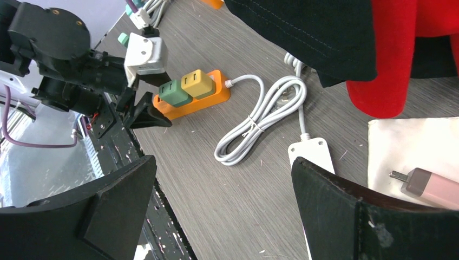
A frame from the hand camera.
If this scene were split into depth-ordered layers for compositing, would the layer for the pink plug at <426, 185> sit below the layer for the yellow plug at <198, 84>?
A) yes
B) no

B)

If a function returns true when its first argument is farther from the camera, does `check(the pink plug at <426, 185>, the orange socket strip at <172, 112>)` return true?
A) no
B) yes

A)

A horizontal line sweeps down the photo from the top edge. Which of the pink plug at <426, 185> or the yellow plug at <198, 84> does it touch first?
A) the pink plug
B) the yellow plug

B)

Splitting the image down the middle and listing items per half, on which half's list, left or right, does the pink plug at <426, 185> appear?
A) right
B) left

A)

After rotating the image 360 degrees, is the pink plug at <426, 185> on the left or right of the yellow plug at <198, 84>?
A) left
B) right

B)

